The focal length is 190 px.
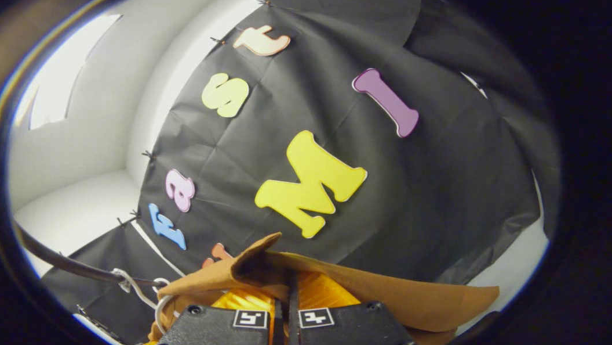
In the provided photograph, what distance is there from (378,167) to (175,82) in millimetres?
1754

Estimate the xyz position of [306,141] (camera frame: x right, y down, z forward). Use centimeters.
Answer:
(0.4, -12.1, 63.8)

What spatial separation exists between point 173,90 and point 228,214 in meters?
1.396

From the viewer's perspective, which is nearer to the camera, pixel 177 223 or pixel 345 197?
pixel 345 197

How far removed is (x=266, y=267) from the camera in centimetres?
11.4

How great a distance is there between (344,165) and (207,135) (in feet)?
1.990

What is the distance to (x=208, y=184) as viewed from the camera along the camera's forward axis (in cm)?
76.2

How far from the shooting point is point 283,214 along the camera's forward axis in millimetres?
668

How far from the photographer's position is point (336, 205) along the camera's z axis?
630mm

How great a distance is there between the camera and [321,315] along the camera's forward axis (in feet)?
0.189

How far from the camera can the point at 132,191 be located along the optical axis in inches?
57.22

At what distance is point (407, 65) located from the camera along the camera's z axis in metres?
0.522

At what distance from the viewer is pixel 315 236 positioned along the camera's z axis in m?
0.652

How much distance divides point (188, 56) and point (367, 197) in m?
1.900

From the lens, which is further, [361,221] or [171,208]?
[171,208]

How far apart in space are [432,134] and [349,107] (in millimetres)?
320

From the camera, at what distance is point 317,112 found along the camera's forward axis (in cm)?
62.5

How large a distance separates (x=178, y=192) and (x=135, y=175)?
1424 mm

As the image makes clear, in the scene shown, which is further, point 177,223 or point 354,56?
point 177,223

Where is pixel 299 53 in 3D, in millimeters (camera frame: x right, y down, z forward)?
(-6, -552, 621)

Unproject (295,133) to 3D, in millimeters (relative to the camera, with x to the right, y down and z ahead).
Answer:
(-34, -155, 650)
